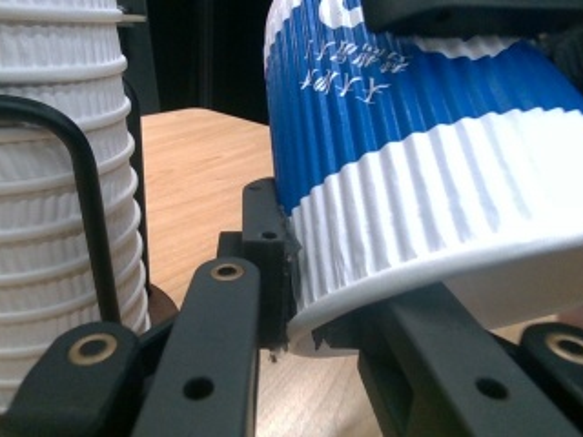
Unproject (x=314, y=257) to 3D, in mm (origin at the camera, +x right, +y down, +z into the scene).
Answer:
(5, 8, 84)

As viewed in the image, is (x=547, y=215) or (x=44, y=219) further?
(x=44, y=219)

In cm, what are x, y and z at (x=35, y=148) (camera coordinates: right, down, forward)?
(-7.2, -2.0, 10.6)

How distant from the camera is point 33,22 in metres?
0.096

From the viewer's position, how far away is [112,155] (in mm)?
129

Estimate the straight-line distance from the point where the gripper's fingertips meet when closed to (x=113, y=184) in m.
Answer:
0.069

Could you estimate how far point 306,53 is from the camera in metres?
0.101

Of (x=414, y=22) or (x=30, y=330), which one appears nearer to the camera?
(x=414, y=22)

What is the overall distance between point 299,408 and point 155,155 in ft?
1.149

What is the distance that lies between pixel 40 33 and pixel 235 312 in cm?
9.0

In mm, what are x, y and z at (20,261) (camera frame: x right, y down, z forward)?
(-83, 13, 116)

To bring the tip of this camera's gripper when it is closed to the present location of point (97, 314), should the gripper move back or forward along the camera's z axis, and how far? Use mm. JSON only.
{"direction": "forward", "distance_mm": 26}

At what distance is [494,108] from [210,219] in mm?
264

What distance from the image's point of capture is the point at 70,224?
4.70 inches

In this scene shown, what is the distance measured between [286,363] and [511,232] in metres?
0.150

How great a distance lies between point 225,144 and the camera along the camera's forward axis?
50.1cm

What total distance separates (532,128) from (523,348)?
39mm

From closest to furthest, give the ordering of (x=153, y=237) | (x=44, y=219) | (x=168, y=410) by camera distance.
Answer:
1. (x=168, y=410)
2. (x=44, y=219)
3. (x=153, y=237)

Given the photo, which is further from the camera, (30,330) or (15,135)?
(30,330)

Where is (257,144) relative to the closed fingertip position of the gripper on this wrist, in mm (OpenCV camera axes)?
(-47, -103, 397)

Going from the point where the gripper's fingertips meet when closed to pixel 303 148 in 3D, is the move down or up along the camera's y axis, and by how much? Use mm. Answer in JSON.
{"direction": "up", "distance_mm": 24}

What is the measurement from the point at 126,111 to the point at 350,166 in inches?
3.54

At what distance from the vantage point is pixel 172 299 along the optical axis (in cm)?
22.6

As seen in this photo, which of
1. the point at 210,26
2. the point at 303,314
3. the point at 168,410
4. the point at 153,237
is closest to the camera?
the point at 168,410

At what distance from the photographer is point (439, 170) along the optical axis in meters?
0.075

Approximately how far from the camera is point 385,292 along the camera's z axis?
71 millimetres

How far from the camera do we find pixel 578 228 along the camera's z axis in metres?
0.063
